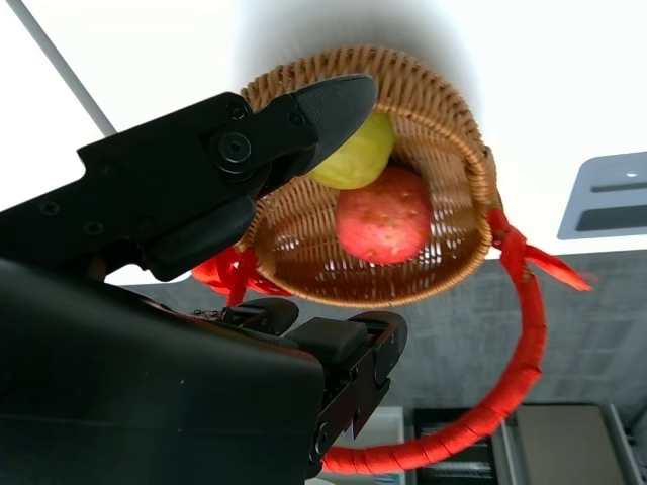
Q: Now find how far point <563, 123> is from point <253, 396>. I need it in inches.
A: 11.5 inches
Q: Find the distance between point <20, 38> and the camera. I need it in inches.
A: 9.3 inches
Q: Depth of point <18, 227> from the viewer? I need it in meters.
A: 0.065 meters
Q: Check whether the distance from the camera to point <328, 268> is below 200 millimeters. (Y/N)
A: N
